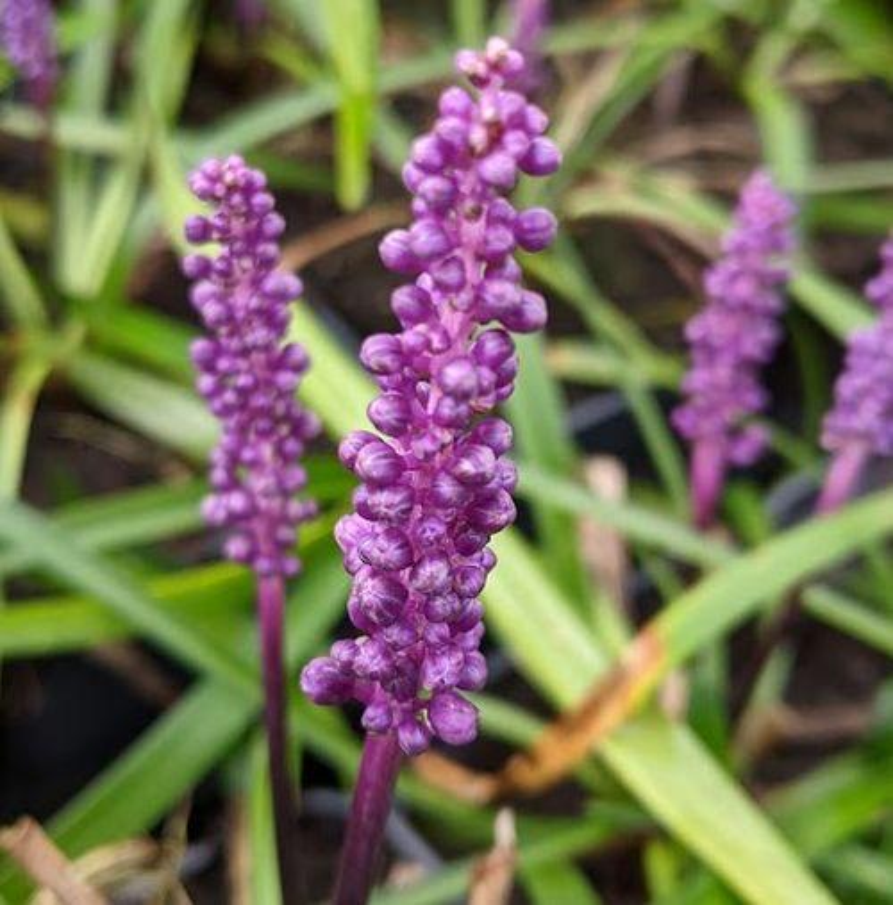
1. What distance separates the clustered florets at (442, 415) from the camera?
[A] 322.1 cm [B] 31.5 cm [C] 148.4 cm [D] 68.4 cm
B
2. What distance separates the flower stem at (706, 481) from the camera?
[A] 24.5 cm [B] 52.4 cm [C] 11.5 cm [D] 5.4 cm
B
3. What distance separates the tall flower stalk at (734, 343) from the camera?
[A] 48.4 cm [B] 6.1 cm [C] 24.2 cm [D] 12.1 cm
A
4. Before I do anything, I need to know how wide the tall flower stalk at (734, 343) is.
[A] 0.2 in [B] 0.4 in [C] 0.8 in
C
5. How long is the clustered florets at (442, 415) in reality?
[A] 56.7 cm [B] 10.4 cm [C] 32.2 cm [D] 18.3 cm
B
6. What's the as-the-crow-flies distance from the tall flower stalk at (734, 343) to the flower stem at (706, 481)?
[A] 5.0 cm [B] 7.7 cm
A
